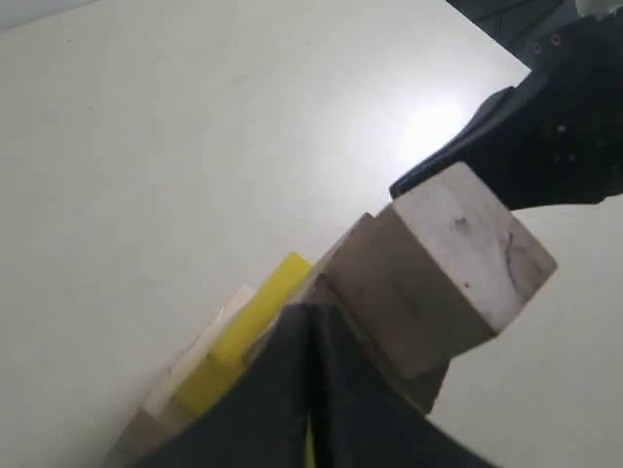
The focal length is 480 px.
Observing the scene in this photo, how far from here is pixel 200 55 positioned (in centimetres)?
44.9

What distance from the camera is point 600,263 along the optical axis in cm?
55.2

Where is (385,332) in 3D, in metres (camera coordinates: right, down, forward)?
(0.021, 0.034, 0.135)

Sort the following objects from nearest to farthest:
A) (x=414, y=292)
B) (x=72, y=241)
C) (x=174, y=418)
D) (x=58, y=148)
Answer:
(x=414, y=292) < (x=174, y=418) < (x=72, y=241) < (x=58, y=148)

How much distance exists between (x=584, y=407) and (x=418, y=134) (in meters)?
0.305

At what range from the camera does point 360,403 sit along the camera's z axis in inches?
2.95

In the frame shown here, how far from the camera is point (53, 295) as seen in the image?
0.287 metres

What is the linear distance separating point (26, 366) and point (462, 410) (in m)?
0.298

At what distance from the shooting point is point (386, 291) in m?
0.130

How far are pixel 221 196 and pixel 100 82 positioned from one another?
0.133 m

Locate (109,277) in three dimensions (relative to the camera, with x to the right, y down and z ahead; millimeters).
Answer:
(-127, 41, 306)

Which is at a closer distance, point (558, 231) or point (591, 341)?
point (591, 341)

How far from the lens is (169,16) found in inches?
18.09

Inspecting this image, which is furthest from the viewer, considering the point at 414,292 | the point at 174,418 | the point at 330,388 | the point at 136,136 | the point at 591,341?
the point at 591,341

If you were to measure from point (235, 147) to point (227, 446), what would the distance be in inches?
14.18

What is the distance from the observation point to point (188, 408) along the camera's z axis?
0.677 feet

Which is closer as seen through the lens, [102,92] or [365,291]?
[365,291]

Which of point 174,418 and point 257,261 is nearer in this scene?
point 174,418

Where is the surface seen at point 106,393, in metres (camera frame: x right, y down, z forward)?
(-0.114, 0.101, 0.272)

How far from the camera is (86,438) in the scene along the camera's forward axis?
0.843ft

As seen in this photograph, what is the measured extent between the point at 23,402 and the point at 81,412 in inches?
1.14

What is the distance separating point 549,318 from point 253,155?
322mm

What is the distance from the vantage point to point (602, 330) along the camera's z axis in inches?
19.29
